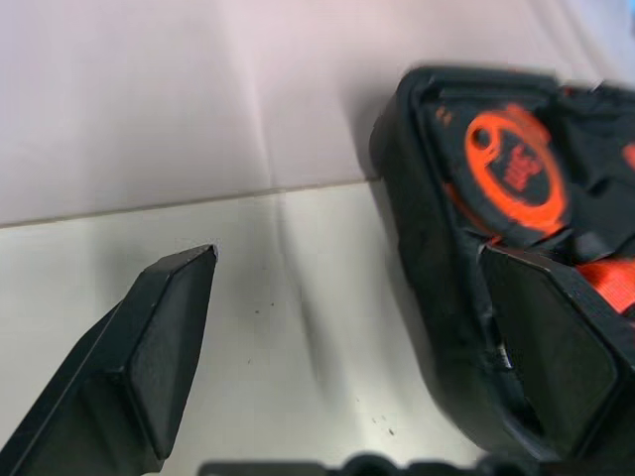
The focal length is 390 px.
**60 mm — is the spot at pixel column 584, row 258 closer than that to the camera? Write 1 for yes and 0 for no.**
0

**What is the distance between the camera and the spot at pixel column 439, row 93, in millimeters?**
141

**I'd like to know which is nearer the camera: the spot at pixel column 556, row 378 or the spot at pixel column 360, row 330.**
spot at pixel column 556, row 378

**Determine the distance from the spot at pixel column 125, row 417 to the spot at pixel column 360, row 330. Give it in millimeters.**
83

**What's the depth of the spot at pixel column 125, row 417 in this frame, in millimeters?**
62

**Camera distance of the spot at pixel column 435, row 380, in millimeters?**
132

